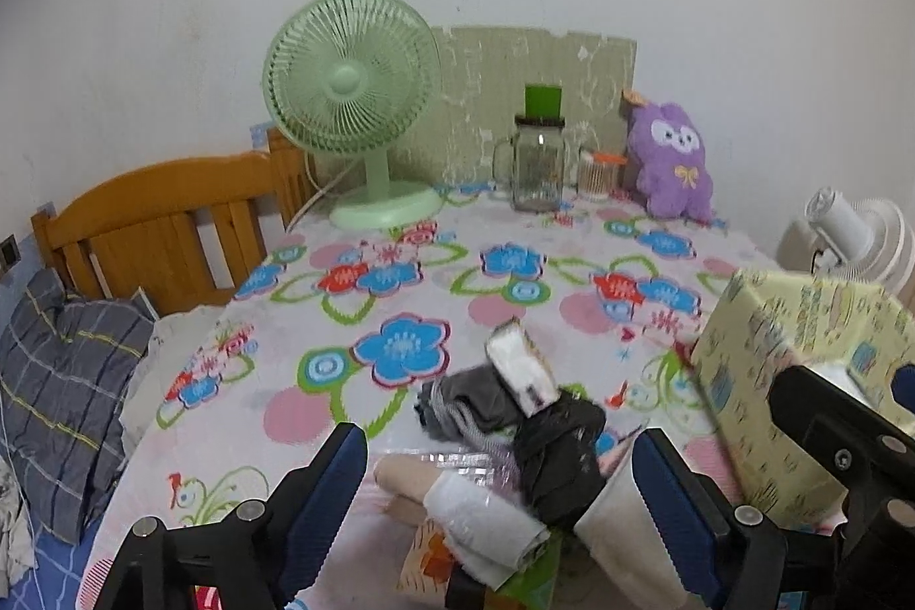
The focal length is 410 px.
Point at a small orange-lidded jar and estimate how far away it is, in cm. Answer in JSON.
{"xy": [599, 176], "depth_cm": 61.2}
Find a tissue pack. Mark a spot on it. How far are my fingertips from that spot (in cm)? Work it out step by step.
Where the fingertips would meet: at (498, 425), depth ≈ 13.1 cm
Tissue pack: at (520, 366), depth ≈ 23.3 cm
Ahead = object depth − fingertip depth = 23.3 − 13.1 = 10.2 cm
Right of the fingertips ≈ 1.3 cm
Down from the fingertips ≈ -0.8 cm
Total distance = √(ahead² + right² + down²) = √(10.2² + 1.3² + (-0.8)²) = 10.3 cm
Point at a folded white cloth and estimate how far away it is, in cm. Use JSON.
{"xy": [627, 532], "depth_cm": 15.7}
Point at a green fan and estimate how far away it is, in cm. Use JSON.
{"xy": [355, 103], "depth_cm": 39.4}
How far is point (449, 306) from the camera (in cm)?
38.2
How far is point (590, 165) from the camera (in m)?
0.603
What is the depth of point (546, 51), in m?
0.561
